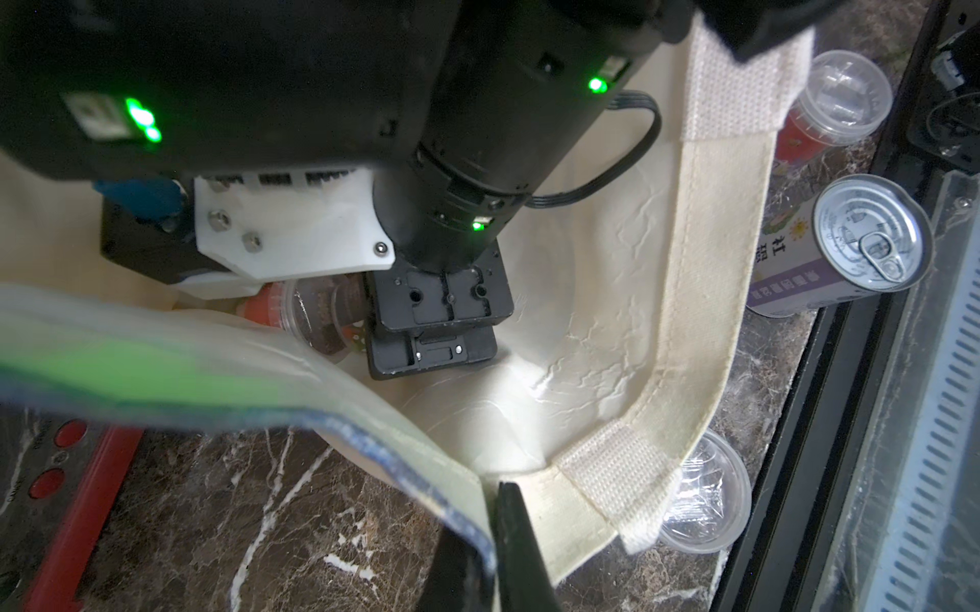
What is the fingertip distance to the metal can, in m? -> 0.274
